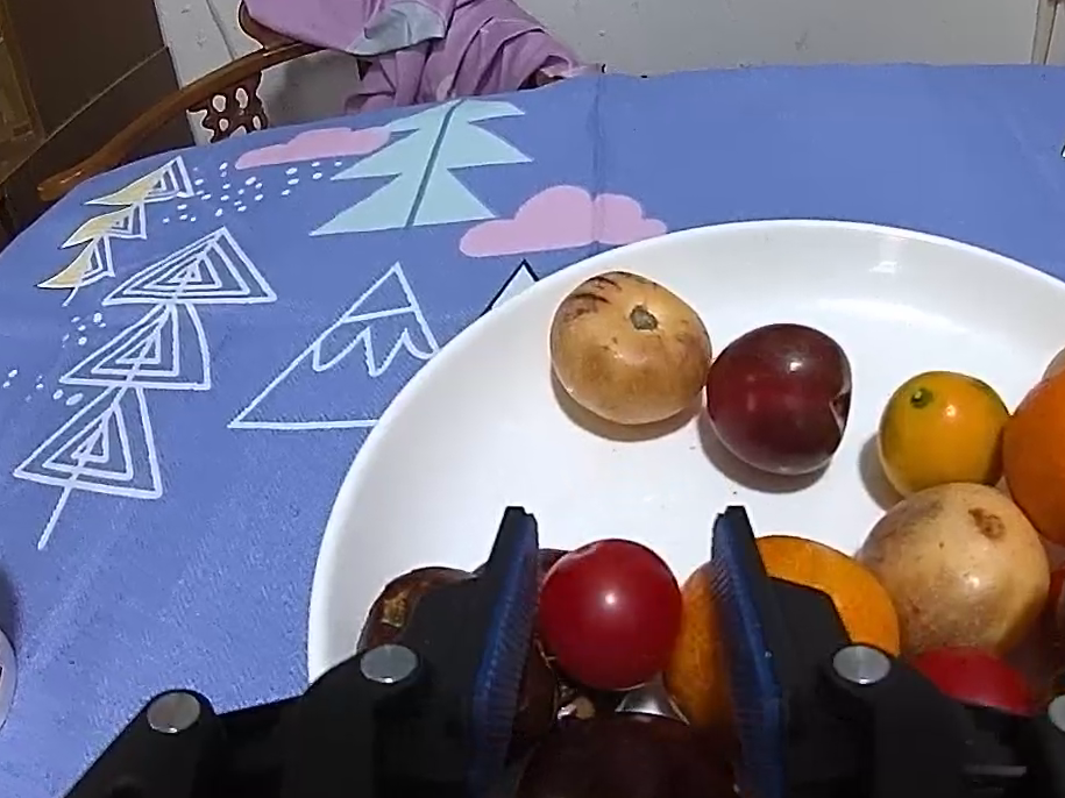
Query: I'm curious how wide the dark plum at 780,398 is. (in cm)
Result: 3.8 centimetres
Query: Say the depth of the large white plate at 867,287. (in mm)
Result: 235 millimetres
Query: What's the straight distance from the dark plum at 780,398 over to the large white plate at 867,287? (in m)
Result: 0.081 metres
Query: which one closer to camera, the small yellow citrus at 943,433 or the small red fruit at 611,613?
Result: the small red fruit
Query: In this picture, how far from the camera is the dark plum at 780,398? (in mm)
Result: 176 millimetres
